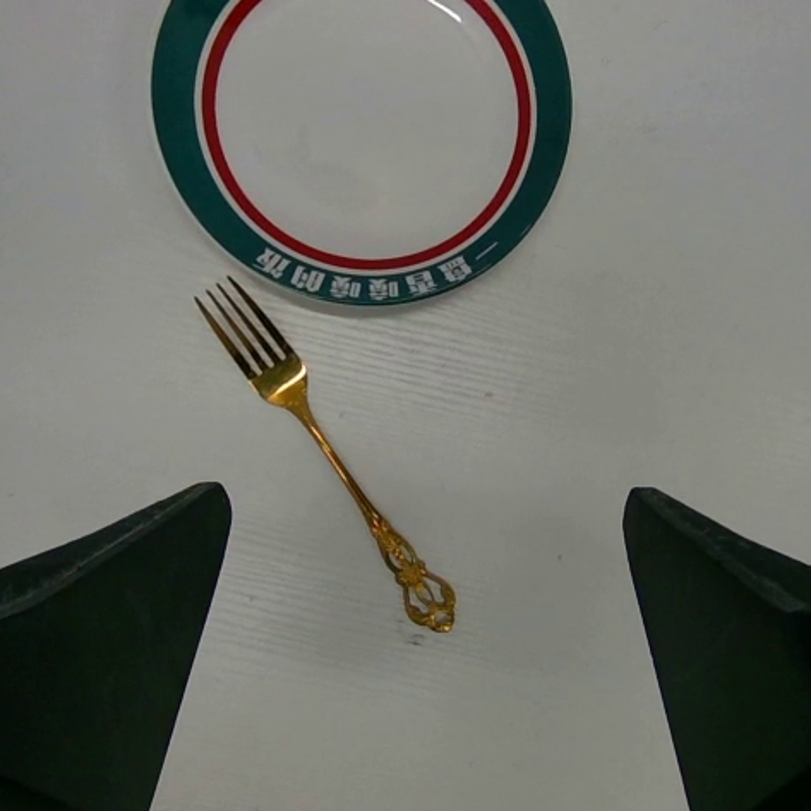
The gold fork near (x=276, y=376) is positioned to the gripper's left.
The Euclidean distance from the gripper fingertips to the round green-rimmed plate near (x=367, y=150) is 0.24 metres.
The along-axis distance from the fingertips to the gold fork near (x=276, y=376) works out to 0.15 metres.
